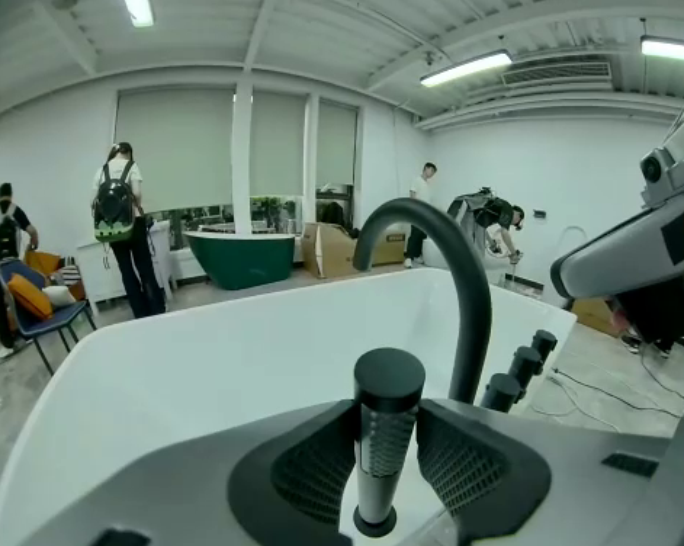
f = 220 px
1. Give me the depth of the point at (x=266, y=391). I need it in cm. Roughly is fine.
It's 69 cm away.
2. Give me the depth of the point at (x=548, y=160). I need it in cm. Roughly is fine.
It's 194 cm away.
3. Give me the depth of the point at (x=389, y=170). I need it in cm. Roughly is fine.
It's 344 cm away.
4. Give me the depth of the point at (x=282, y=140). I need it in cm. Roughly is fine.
It's 281 cm away.
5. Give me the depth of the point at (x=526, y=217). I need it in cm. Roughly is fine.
It's 233 cm away.
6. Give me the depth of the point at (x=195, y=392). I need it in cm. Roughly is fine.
It's 60 cm away.
